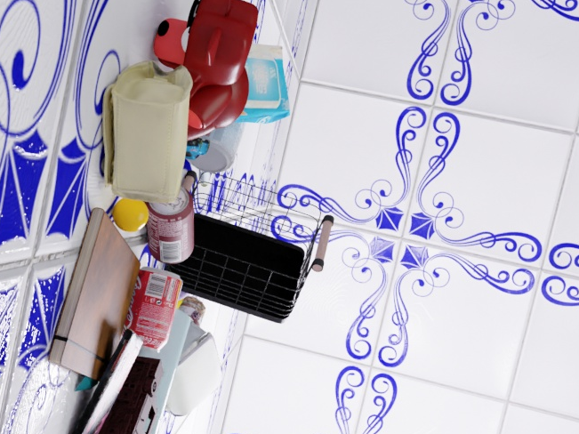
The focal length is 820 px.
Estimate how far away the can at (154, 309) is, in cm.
108.6
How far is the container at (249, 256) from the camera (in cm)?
128.2
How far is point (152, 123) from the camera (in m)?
0.801
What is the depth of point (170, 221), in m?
1.049
